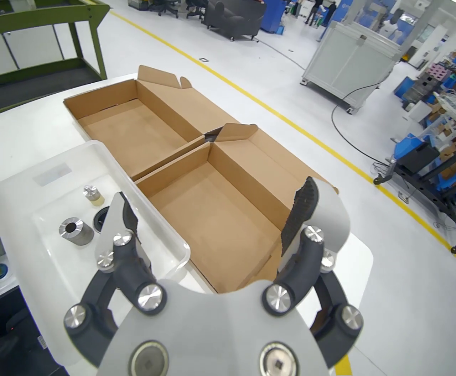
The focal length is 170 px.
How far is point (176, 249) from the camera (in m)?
0.308
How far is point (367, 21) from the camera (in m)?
2.029
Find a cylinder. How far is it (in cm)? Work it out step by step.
Location: (76, 231)
Endpoints: (61, 223), (92, 239)
Apparent size = √((92 - 61)² + (239 - 223)²) = 35 px
True size ≈ 5.8 cm
Depth = focal length × true size / apparent size = 170 × 5.8 / 35 = 28.2 cm
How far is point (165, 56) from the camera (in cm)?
212.7
